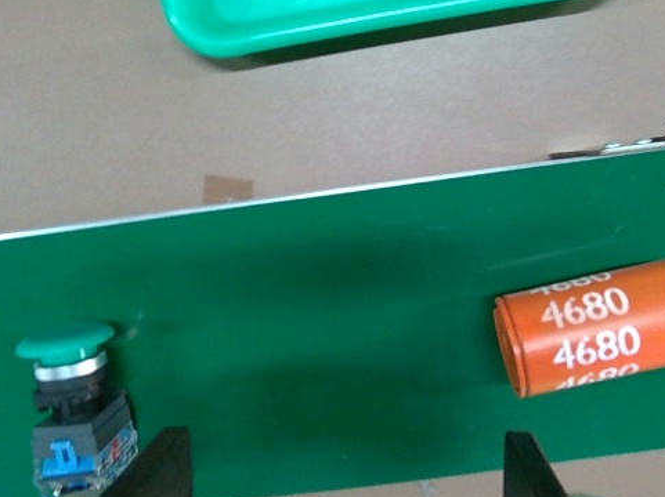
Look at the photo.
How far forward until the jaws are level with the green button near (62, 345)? 8.0 centimetres
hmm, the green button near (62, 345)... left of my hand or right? left
